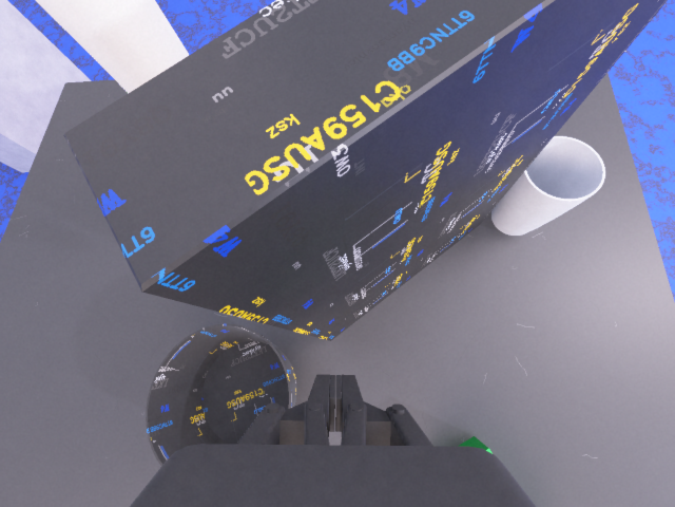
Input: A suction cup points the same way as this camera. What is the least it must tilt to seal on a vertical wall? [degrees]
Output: 71
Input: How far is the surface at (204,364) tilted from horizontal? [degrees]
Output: 79
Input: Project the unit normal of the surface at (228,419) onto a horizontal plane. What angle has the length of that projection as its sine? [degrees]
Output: 0
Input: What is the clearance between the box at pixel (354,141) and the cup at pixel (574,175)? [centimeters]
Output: 0.6
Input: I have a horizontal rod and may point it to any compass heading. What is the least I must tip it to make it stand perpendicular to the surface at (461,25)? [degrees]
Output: 90
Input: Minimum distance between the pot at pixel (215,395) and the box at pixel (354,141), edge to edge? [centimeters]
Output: 3.1
